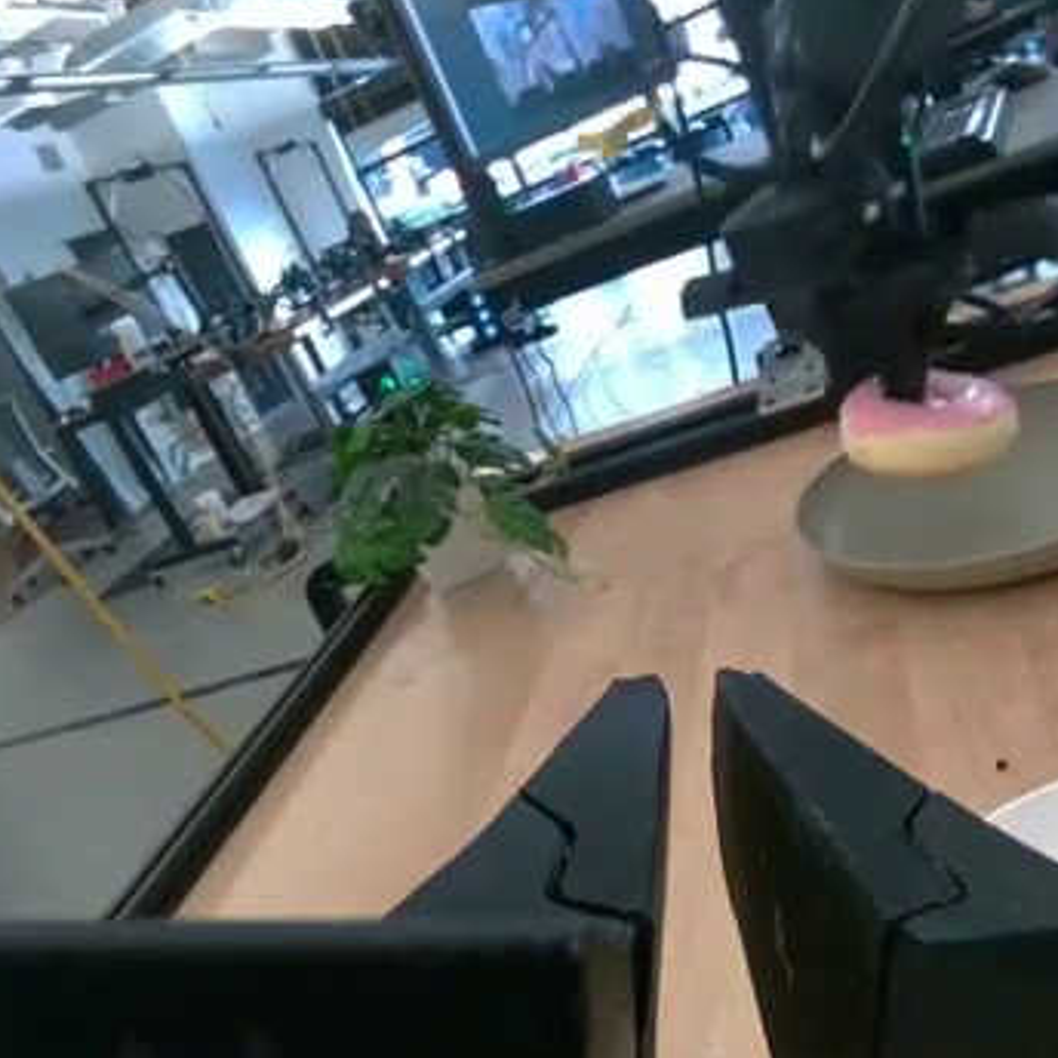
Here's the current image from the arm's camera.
Input: How long is the pink donut @ <942, 435> physically?
Output: 8 cm
Input: Estimate how far from the lens the leafy plant @ <425, 469> is.
Output: 65 cm
